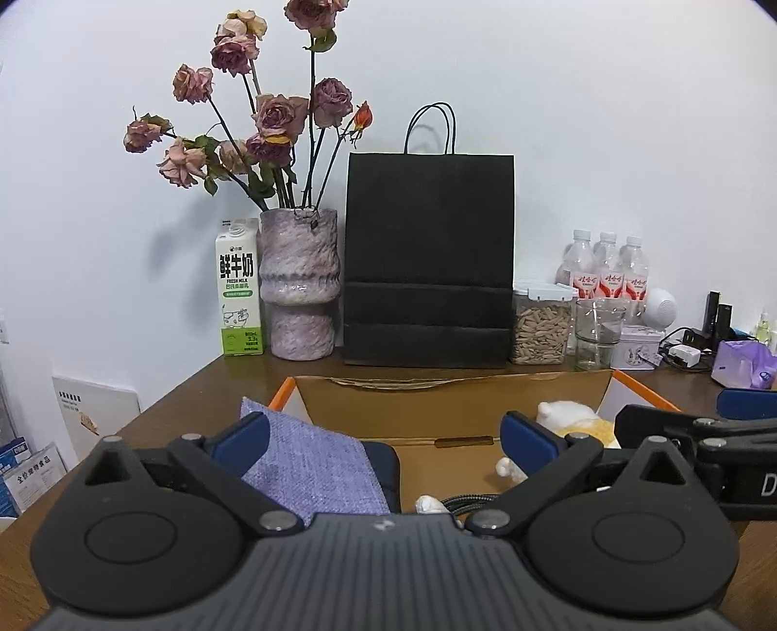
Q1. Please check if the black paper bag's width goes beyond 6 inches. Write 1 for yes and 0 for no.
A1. 1

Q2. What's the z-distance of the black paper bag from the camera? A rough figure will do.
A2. 21 inches or so.

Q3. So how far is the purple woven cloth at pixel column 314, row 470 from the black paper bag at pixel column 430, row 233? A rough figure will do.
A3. Close to 16 inches.

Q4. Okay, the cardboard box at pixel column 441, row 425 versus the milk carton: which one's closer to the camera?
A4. The cardboard box, by the look of it.

